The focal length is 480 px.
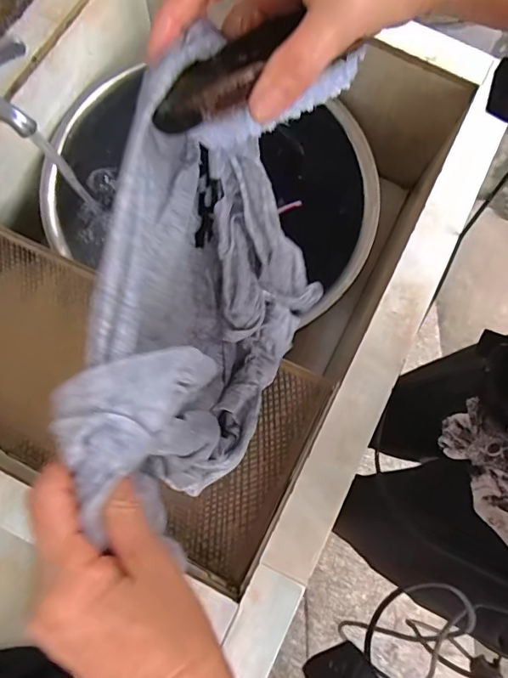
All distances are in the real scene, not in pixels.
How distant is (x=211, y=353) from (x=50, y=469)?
207 millimetres

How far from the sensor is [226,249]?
33.7 cm

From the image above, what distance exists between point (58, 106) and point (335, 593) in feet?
3.79

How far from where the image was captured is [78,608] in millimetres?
199

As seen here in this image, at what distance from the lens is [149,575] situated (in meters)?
0.21

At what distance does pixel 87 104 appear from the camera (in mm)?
603

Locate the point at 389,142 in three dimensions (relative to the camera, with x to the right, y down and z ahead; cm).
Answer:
(19.2, -27.8, 67.6)

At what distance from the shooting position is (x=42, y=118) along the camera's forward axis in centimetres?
58.4

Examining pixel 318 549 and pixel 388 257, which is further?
pixel 388 257

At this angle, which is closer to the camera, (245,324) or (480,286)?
(245,324)

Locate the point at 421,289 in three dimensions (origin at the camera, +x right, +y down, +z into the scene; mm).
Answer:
(167, -49, 476)

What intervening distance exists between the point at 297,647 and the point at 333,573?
185 millimetres

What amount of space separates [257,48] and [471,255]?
1208 millimetres

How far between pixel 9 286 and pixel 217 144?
0.40 metres

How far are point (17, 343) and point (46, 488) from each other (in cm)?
35.5

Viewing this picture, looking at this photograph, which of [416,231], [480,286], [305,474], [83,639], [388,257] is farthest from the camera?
[480,286]

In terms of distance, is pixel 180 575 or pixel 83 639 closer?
pixel 83 639

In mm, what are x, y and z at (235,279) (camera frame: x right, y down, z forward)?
(-14, -46, 365)

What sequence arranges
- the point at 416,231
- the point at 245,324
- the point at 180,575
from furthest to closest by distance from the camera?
1. the point at 416,231
2. the point at 245,324
3. the point at 180,575

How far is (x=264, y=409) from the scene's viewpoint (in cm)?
47.2

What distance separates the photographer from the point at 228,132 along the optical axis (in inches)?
9.70

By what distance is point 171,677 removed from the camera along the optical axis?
195mm

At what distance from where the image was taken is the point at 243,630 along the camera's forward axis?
0.39 meters
